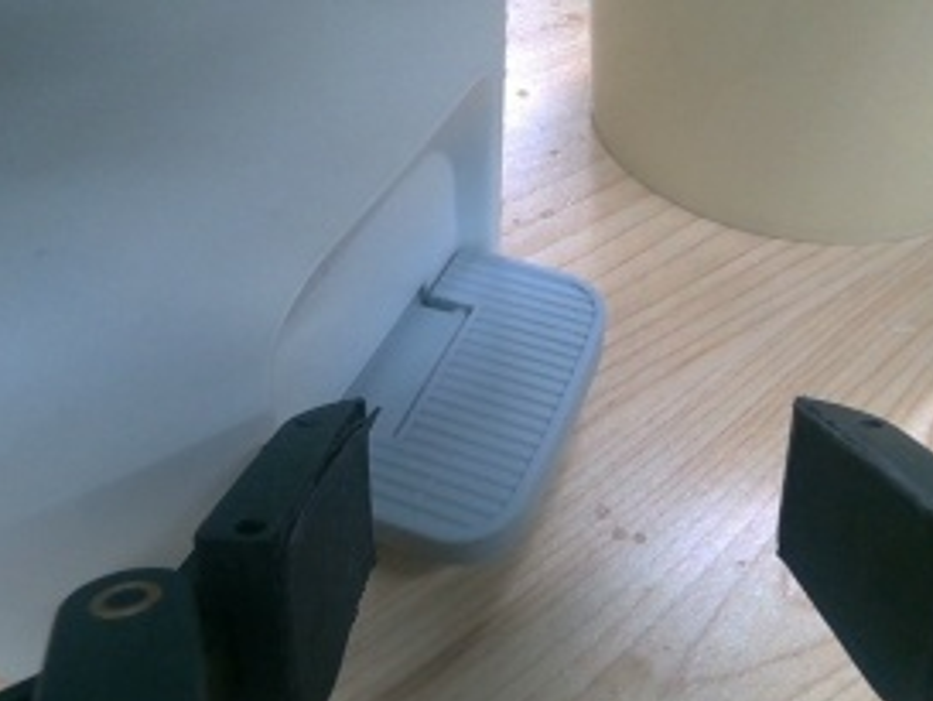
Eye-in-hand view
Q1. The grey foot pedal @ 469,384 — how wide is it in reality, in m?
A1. about 0.047 m

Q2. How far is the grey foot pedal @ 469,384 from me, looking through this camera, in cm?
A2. about 16.4 cm

